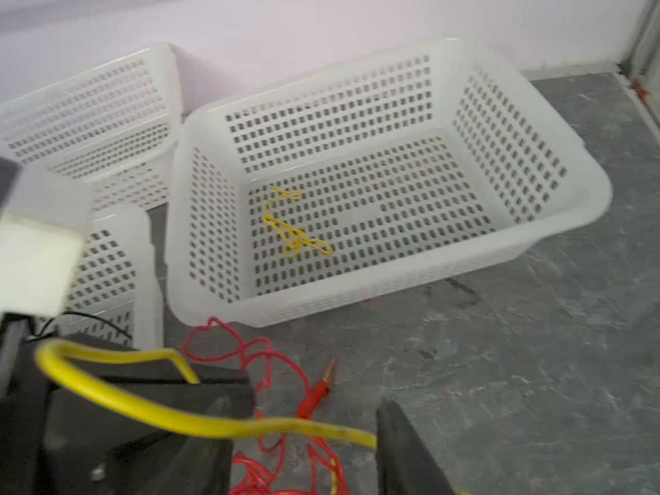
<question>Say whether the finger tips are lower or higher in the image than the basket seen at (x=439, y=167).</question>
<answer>Lower</answer>
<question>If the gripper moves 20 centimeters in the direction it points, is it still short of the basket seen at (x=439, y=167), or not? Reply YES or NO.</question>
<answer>YES</answer>
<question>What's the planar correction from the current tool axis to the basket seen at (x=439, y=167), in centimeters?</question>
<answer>Right: 16.4 centimeters, down: 7.7 centimeters</answer>
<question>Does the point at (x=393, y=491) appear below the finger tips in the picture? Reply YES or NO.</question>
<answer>YES</answer>
